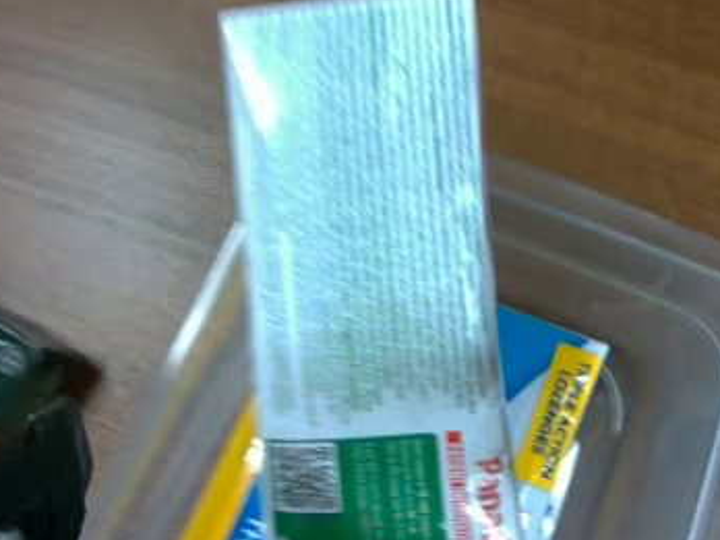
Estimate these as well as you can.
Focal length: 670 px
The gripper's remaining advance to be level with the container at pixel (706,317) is 0.13 m.
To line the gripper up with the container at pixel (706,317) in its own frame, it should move 0.10 m to the right and 0.07 m down.
